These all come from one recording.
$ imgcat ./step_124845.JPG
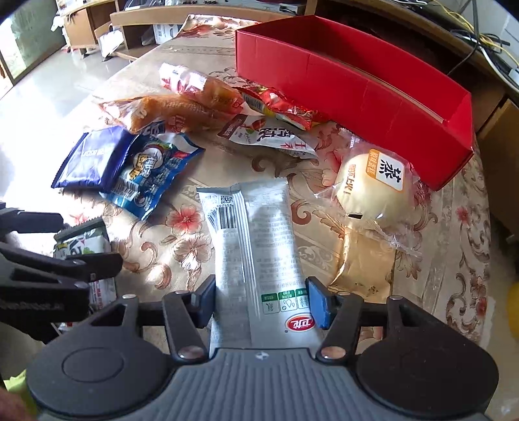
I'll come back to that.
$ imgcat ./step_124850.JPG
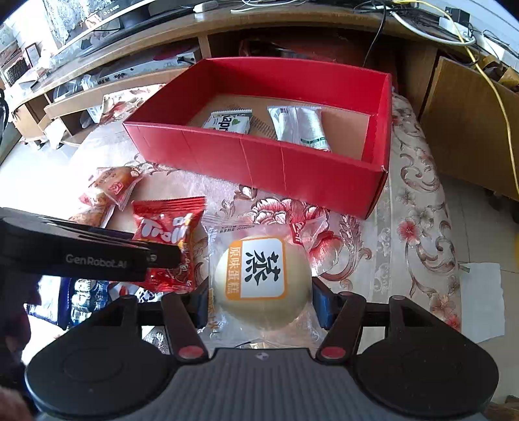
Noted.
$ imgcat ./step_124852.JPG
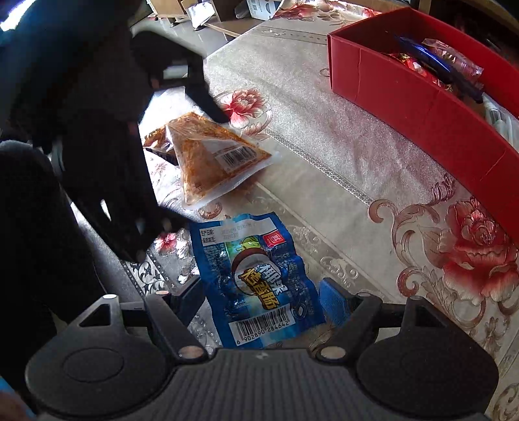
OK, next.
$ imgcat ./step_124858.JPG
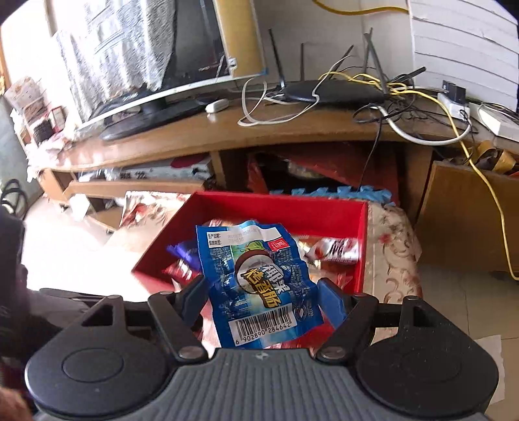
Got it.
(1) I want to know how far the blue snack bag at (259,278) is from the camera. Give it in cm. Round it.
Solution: 14 centimeters.
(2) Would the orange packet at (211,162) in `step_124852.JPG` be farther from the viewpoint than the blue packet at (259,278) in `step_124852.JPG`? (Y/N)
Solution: Y.
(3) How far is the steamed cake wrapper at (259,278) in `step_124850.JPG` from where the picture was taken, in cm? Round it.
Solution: 11 centimeters.
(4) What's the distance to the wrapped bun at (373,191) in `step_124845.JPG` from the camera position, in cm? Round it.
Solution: 15 centimeters.
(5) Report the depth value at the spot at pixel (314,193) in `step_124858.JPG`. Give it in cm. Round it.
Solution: 47 centimeters.
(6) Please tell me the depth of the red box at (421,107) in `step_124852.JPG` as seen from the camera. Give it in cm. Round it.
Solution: 14 centimeters.
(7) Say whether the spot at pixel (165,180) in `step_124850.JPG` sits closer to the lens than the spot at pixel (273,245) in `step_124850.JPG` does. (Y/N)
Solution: N.
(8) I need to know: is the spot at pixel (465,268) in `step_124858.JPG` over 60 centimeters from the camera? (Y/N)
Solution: N.
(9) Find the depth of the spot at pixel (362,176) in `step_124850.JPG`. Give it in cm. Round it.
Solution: 16 centimeters.
